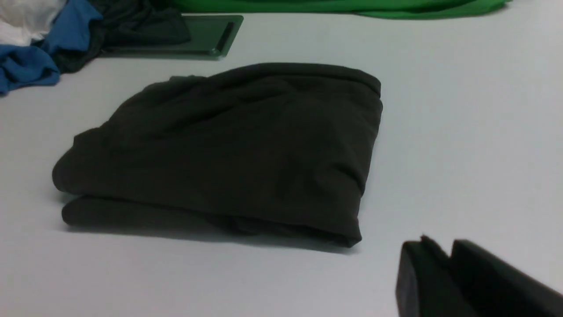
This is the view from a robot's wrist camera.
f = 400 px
The shirt — how long is it? [cm]
30.4cm.
Guess how far the shirt is from the lens. [cm]
39.4cm.
